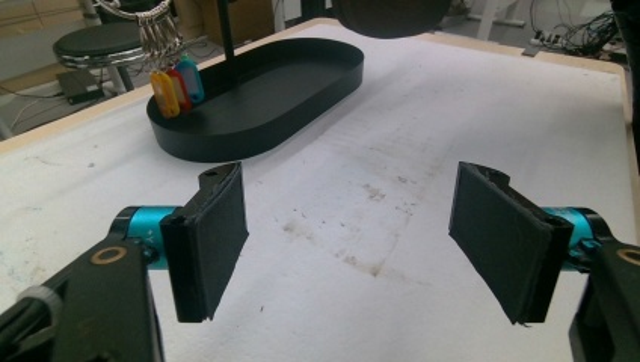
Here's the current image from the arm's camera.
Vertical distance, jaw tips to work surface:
10 cm
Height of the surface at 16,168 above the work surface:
0 cm
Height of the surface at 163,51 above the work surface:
8 cm
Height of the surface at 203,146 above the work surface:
2 cm
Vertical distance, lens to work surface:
18 cm
